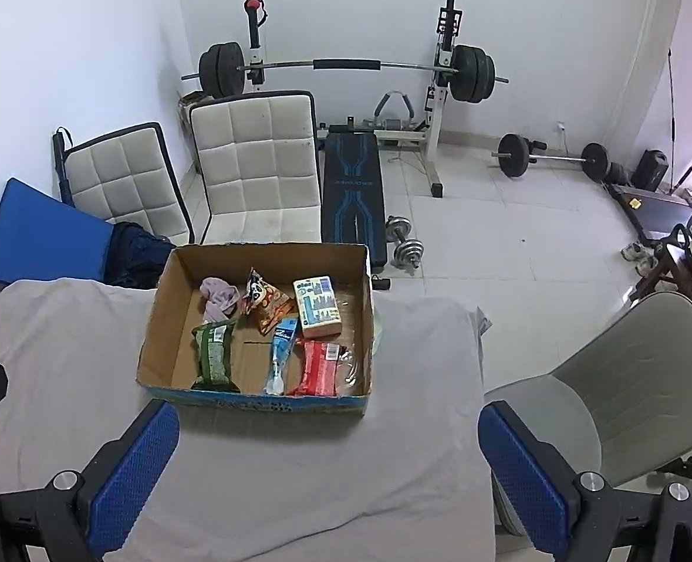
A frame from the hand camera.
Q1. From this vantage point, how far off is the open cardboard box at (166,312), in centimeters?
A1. ~55.4 cm

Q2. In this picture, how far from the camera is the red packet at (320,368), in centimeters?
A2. ~54.3 cm

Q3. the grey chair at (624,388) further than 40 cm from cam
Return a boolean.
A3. true

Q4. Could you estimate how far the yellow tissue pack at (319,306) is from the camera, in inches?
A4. ~23.1 in

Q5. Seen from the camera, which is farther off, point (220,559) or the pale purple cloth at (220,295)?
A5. the pale purple cloth at (220,295)

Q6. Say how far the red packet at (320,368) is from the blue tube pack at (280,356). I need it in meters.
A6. ~0.071 m

